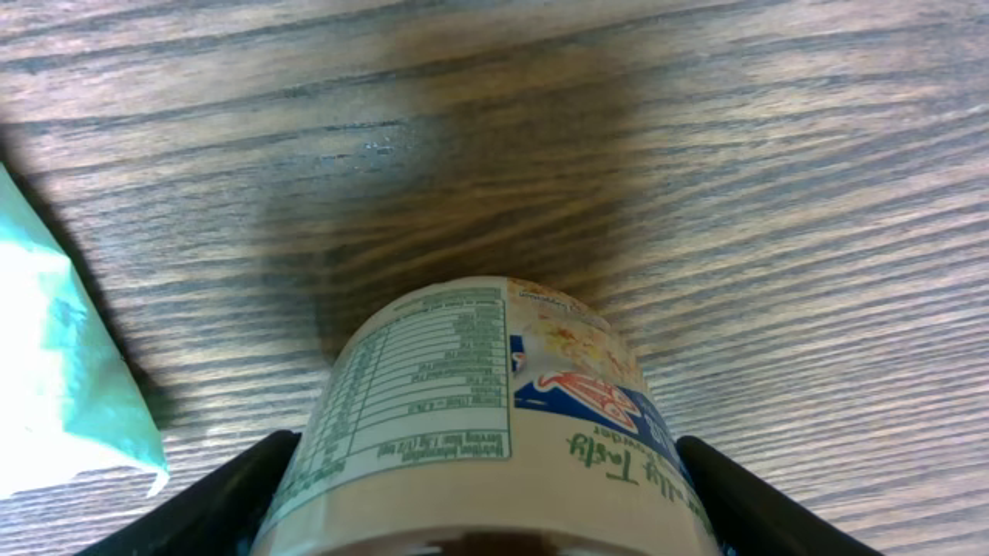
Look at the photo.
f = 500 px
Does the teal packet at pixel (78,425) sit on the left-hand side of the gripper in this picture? Yes.
